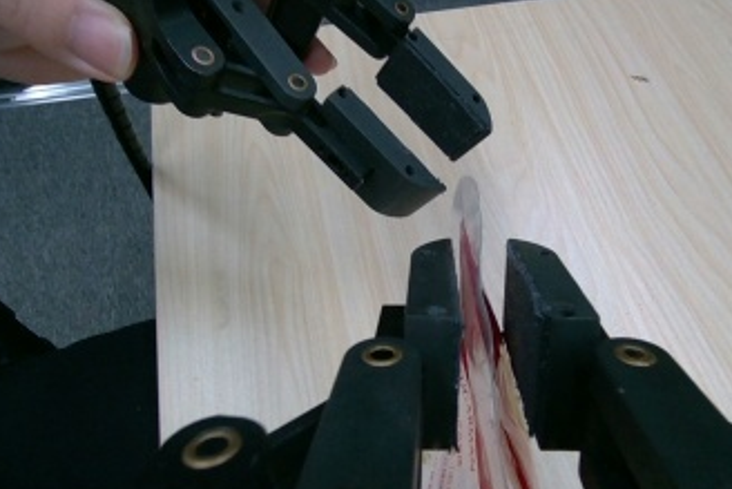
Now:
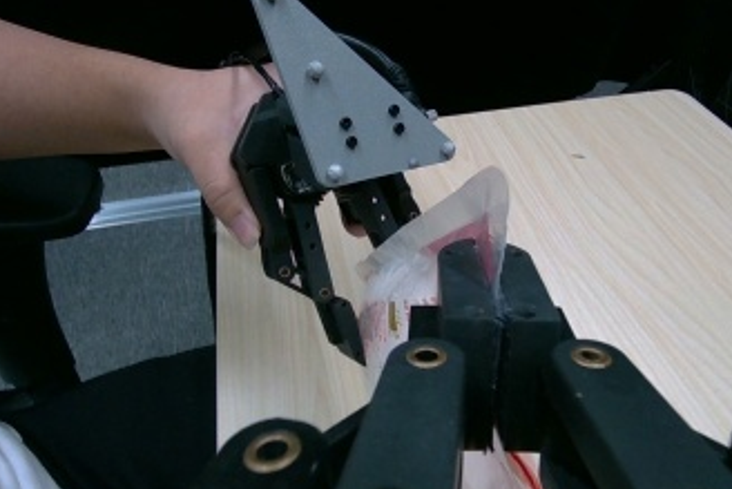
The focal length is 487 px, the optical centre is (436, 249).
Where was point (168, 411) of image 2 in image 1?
[117, 414]
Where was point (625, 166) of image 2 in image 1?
[702, 95]
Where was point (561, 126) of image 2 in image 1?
[620, 28]
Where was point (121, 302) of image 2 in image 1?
[92, 193]
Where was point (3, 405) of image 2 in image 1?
out of view
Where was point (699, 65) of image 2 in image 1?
out of view
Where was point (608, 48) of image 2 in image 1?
out of view
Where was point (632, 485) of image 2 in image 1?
on the gripper
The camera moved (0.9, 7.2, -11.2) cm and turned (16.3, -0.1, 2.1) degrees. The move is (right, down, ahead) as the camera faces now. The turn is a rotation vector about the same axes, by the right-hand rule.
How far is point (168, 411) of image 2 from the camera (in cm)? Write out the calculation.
Same point in image 1: (117, 414)
Lens distortion: small
Corrected for the turn = (117, 414) rotated by (-16.3, 0.1, -2.1) degrees = (77, 604)
Disparity in y = 604 - 411 = 193 px
Pixels from centre = 604 - 249 = 355 px
Depth = (focal length * move down - pixels from centre * move ahead) / disparity = (487 * 7.2 - 355 * (-11.2)) / 193 = (3506.4 - (-3976)) / 193 = 7482.4 / 193 = 38.8 cm
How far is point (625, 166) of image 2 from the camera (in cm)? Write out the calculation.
Same point in image 1: (702, 95)
Lens distortion: small
Corrected for the turn = (702, 95) rotated by (-16.3, 0.1, -2.1) degrees = (687, 229)
Disparity in y = 229 - 166 = 63 px
Pixels from centre = 229 - 249 = -20 px
Depth = (focal length * move down - pixels from centre * move ahead) / disparity = (487 * 7.2 - (-20) * (-11.2)) / 63 = (3506.4 - 224) / 63 = 3282.4 / 63 = 52.1 cm
